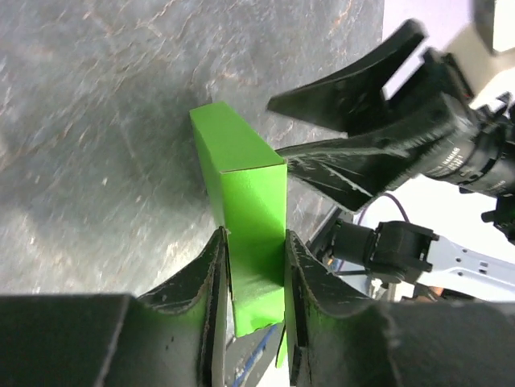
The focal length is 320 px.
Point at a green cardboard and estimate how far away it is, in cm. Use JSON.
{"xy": [244, 172], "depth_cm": 11.1}
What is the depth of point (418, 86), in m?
0.213
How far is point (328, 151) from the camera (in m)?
0.203
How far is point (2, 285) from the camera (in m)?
0.144
